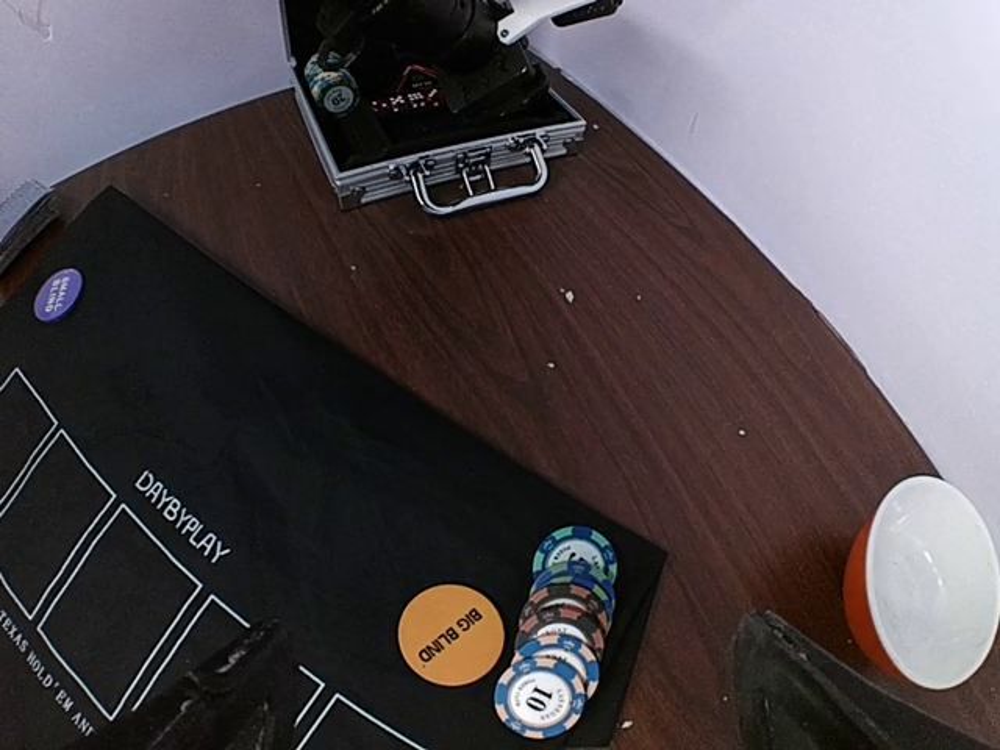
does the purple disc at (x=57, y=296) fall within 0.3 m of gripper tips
No
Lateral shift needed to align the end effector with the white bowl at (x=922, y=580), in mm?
Something like 246 mm to the right.
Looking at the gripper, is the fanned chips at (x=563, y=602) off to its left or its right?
Confirmed: right.
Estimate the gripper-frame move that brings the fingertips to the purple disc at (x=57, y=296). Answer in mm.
Using the gripper's own axes, the move from the fingertips to the purple disc at (x=57, y=296) is 333 mm to the left, 23 mm up and 225 mm forward.
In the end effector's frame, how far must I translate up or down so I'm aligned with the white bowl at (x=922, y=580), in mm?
The TCP, moving up or down in the tool frame to center on the white bowl at (x=922, y=580), needs to go 119 mm down.
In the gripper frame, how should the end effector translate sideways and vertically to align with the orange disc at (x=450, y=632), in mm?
In the tool frame, pointing the fingers straight at the orange disc at (x=450, y=632) calls for a shift of 27 mm to the left and 111 mm down.
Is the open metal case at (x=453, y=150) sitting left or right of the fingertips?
My answer: left.
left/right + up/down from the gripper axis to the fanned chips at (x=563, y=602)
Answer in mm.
Shift 24 mm to the right and 97 mm down.
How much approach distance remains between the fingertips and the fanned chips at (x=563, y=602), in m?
0.100 m ahead.
